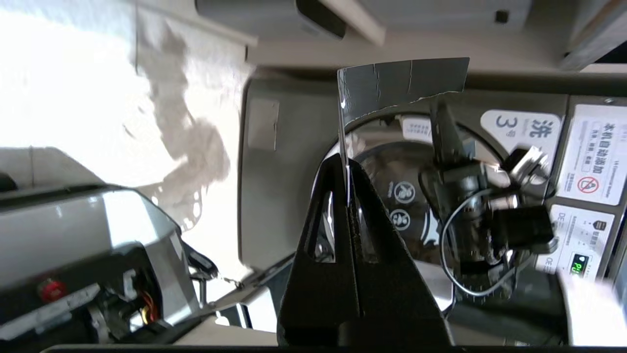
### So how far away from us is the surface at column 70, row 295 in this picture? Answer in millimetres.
452 mm

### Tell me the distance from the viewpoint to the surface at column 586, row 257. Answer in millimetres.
626 mm

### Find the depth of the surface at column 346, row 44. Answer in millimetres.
815 mm

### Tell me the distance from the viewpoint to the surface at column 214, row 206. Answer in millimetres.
1045 mm

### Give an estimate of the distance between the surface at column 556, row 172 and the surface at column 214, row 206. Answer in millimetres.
912 mm

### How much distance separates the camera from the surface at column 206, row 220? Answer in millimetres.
1019 mm

